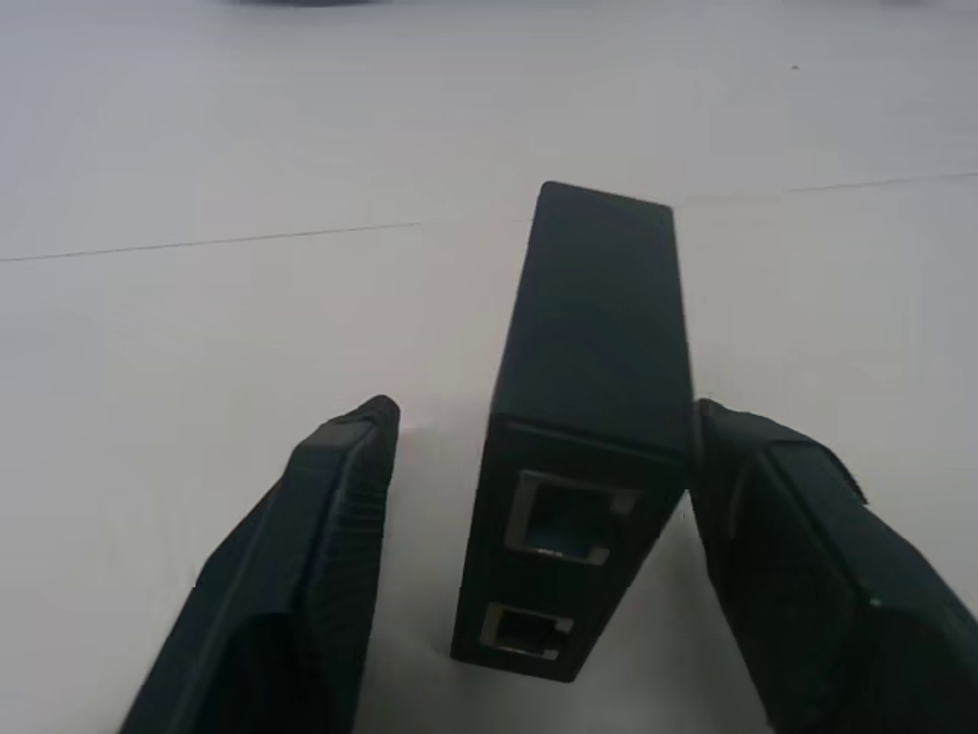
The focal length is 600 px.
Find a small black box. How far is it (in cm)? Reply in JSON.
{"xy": [589, 430], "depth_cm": 6.1}
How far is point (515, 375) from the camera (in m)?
0.066
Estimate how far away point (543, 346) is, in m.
0.070
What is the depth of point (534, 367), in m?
0.067
